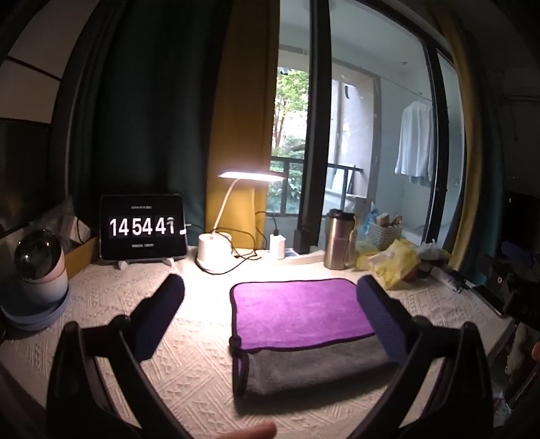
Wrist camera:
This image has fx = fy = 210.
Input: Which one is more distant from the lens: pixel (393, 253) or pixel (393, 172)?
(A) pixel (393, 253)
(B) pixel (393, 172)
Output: B
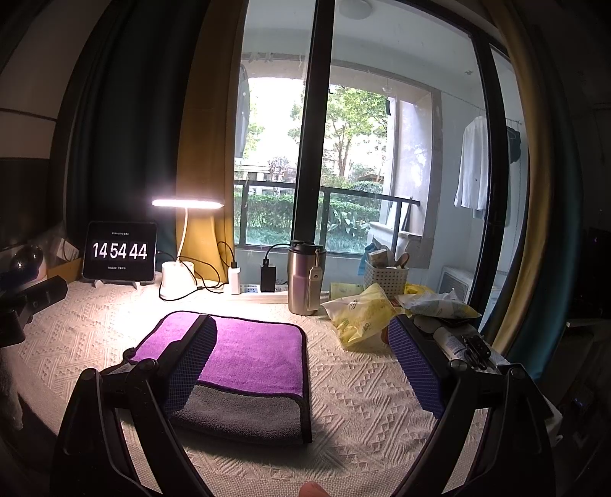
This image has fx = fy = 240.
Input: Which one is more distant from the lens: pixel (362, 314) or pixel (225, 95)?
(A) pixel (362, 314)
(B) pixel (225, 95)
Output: B
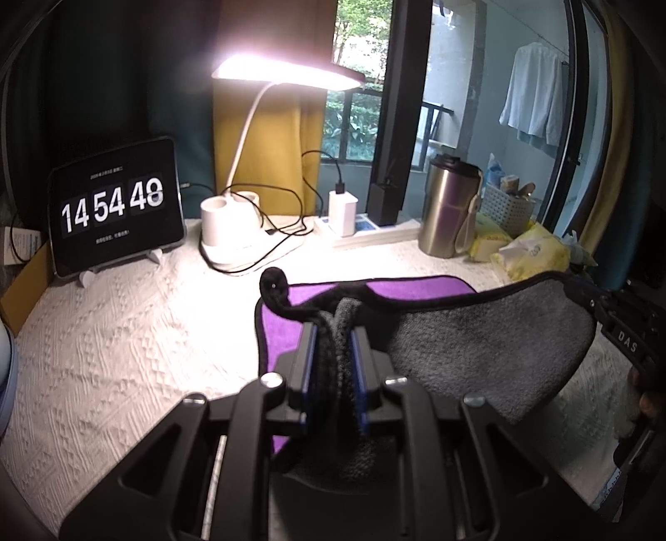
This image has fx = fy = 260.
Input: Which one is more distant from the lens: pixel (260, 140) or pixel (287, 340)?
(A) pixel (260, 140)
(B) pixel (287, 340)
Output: A
